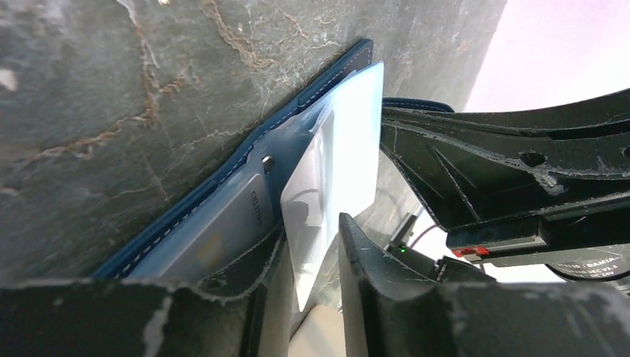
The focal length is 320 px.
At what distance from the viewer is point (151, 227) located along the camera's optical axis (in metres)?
0.09

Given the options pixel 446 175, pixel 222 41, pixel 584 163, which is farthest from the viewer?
pixel 446 175

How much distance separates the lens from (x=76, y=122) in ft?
0.20

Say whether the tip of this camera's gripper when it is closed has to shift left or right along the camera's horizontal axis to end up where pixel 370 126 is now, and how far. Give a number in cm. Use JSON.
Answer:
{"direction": "right", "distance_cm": 2.7}

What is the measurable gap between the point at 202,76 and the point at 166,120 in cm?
1.4

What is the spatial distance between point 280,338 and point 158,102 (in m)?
0.09

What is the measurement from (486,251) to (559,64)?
1.731 feet

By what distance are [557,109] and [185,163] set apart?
0.534ft

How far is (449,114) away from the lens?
0.16m

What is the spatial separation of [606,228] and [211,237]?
0.536 ft

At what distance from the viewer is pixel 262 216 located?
0.385 ft

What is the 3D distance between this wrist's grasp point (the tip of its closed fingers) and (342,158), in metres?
0.03

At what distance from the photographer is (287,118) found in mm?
117

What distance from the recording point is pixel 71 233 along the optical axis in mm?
69

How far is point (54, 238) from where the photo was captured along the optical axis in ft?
0.22

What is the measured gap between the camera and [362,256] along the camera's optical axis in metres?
0.09

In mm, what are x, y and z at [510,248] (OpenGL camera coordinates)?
(96, -35, -162)

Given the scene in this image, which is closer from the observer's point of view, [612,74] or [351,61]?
[351,61]

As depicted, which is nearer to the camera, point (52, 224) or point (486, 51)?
point (52, 224)

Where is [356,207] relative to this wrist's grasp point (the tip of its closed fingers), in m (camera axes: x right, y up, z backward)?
(0.024, 0.002, -0.043)

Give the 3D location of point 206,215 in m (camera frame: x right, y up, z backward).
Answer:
(-0.033, -0.010, -0.094)

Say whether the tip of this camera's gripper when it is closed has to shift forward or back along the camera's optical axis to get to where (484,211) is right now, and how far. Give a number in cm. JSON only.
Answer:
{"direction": "forward", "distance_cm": 2.2}

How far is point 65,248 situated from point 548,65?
67.8cm

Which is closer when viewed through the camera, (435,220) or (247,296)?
(247,296)

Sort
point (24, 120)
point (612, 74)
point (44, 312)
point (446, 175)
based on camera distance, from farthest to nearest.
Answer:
point (612, 74) → point (446, 175) → point (24, 120) → point (44, 312)

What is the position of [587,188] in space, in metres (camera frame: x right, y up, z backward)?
(0.112, -0.004, -0.134)

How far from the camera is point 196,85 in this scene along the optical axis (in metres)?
0.08
